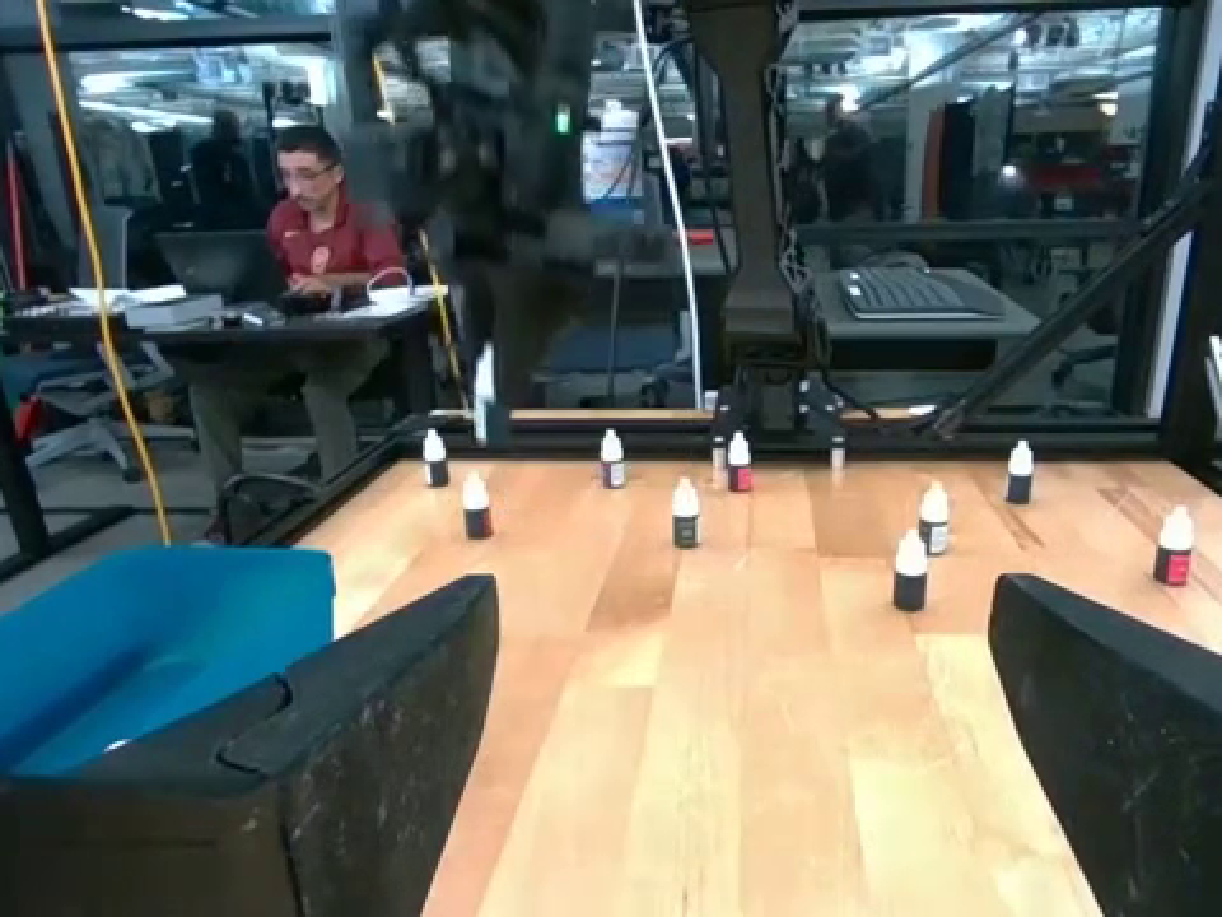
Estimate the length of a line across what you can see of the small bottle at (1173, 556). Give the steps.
Actual size ≈ 5.0 cm
Opposite edges: (1170, 585), (1180, 506)
Apparent size = √((1180 - 1170)² + (585 - 506)²) = 80 px
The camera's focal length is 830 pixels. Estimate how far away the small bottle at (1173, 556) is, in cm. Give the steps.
Depth = focal length · actual size / apparent size = 830 · 5.0 / 80 = 51.9 cm
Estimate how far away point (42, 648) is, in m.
0.384
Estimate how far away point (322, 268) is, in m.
2.149
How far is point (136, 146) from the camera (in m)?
3.151
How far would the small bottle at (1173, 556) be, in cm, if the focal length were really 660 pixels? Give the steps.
Depth = focal length · actual size / apparent size = 660 · 5.0 / 80 = 41.2 cm
